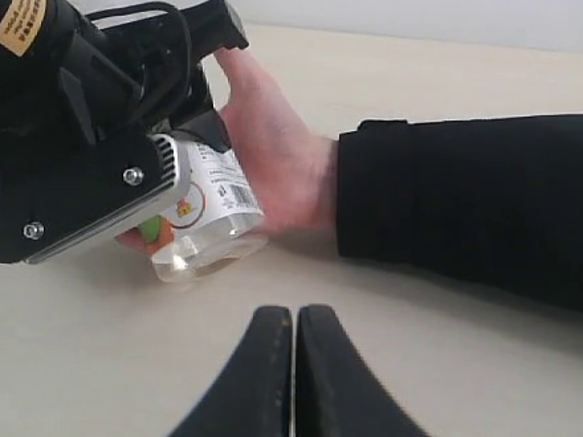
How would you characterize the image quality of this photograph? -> Somewhat soft, with limited fine detail.
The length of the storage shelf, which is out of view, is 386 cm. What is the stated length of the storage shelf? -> The stated length of the storage shelf is 386 cm.
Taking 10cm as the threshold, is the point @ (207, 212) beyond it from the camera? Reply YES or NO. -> YES
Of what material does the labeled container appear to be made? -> It appears to be made of clear plastic or glass.
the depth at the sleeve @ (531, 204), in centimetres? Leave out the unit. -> 35.7
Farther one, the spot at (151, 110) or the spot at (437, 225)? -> spot at (437, 225)
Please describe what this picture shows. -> A hand extending from a dark sleeve and a black mechanical device are positioned around a clear container with a printed label, above a plain, pale surface.
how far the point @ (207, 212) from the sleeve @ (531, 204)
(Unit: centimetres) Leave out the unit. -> 17.6
